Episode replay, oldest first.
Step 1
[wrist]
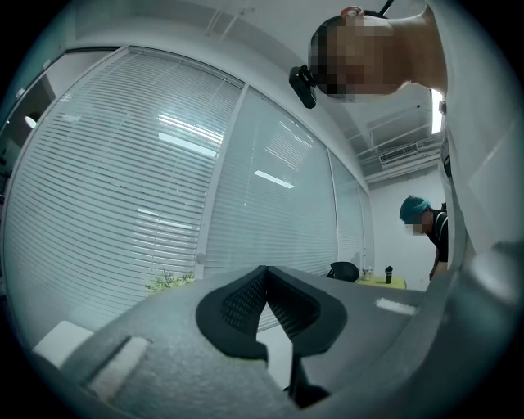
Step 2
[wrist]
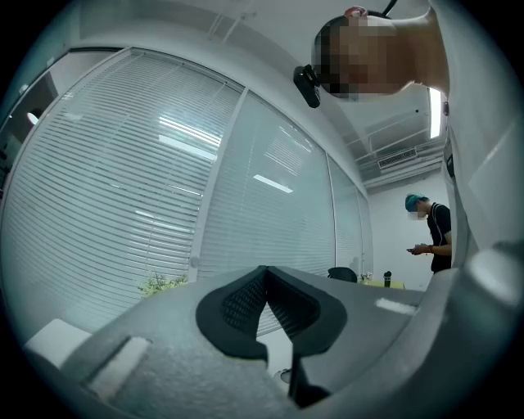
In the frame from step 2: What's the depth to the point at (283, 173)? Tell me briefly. The camera is 79.2 cm from the point at (283, 173).
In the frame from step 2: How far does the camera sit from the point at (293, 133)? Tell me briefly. It's about 101.0 cm away.
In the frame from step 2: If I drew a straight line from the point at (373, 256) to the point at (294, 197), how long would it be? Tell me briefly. Estimated: 278.3 cm.
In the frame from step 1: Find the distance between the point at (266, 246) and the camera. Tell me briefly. Estimated at 58.9 cm.
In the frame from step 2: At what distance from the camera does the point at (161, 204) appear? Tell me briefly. Roughly 37.1 cm.
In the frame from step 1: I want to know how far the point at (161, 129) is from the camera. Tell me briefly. 39.7 cm from the camera.
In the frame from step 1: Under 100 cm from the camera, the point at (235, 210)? Yes.
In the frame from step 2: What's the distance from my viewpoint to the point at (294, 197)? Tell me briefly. I'd say 80.1 cm.
